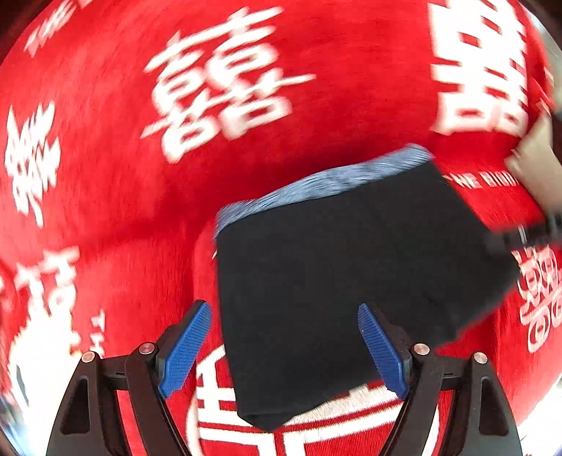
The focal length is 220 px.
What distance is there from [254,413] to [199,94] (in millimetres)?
325

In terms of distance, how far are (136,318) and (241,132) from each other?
27.9 cm

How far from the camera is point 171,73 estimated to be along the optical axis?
7.02 inches

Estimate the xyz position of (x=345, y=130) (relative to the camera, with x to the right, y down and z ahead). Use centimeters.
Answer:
(8.0, -12.3, 25.6)

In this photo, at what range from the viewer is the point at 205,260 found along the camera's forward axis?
0.297 m

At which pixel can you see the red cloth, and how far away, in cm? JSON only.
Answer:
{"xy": [117, 194], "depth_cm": 25.1}

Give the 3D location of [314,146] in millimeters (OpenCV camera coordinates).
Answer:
(42, -102, 266)

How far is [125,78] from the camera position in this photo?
165mm

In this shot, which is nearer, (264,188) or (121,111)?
(121,111)

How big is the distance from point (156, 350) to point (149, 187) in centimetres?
24.9

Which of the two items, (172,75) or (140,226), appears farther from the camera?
(140,226)

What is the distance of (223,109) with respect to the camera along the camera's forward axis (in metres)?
0.216

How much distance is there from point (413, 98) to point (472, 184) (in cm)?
16.9

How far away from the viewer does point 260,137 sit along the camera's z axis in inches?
9.66

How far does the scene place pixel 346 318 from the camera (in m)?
0.183

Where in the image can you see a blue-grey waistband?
[318, 183]

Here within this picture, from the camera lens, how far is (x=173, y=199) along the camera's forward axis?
27.8 centimetres

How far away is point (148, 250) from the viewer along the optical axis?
30.4 centimetres
